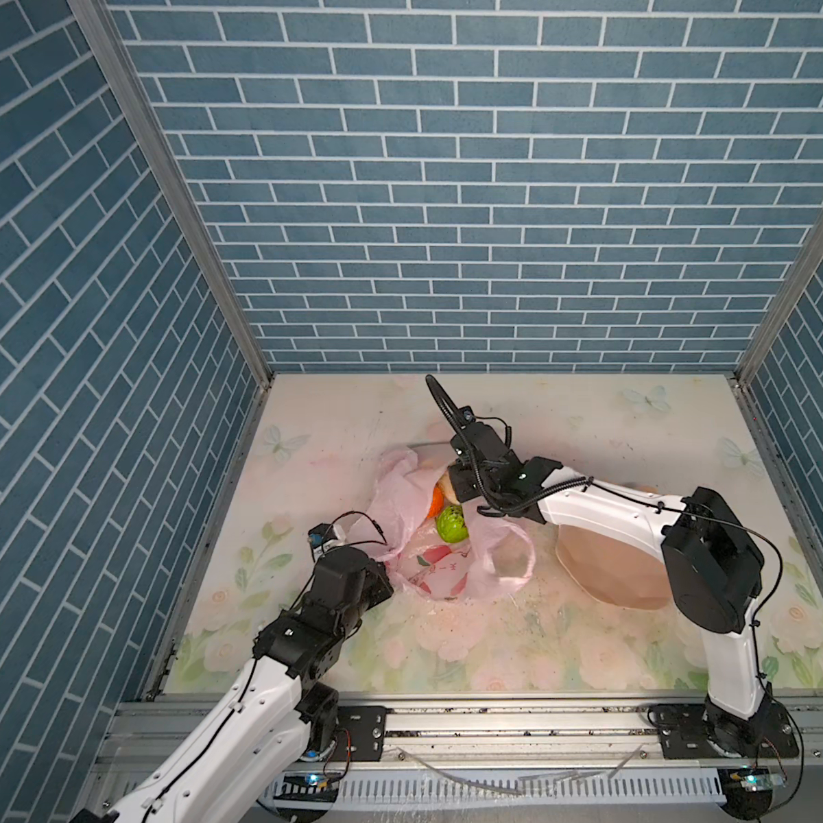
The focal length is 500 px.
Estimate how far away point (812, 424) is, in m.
1.03
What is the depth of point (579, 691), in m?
0.80
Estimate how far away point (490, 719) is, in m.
0.78
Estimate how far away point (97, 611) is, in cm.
73.1
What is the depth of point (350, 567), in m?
0.64
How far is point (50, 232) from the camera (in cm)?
65.4
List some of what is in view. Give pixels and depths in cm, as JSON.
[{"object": "aluminium base rail", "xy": [424, 735], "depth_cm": 76.3}, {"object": "white slotted cable duct", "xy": [387, 786], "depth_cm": 71.5}]
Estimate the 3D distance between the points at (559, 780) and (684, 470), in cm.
62.3
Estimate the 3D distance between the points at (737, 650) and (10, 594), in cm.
84.5
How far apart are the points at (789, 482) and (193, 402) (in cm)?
124.6
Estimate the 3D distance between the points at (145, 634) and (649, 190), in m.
1.17
